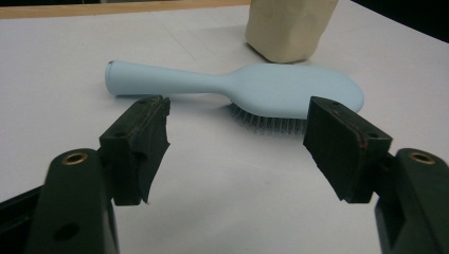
What would you say the width of the brush handle located at column 132, row 78 is? (in centimeters)
2.2cm.
Give me the longest visible dimension of the brush handle located at column 132, row 78.
A) 15.2cm
B) 10.4cm
B)
